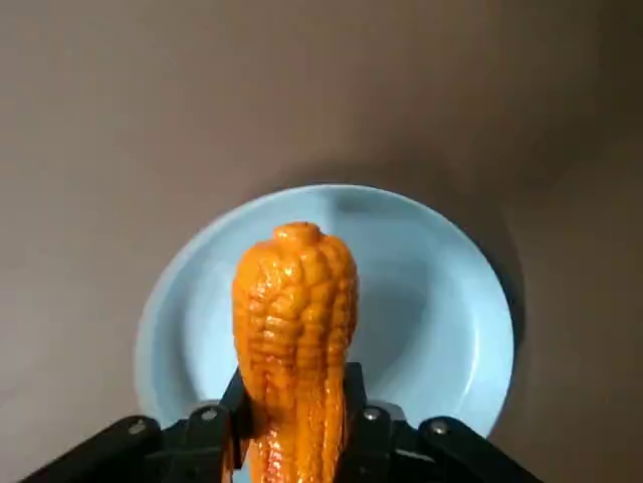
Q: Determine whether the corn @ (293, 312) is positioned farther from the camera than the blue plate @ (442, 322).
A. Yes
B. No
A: B
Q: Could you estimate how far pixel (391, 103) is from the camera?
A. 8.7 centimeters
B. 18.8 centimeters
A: B
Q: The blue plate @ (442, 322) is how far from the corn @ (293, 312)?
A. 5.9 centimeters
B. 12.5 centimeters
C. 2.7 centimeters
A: B
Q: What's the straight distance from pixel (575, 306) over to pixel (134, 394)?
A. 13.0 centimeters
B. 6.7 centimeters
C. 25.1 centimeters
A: C
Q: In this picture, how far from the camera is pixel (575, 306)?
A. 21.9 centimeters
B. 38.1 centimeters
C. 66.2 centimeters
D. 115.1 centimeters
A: A
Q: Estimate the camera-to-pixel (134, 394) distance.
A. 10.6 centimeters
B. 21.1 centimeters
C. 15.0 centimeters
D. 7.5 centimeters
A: B
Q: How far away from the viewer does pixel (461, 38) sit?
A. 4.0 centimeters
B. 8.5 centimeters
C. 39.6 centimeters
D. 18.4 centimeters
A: D
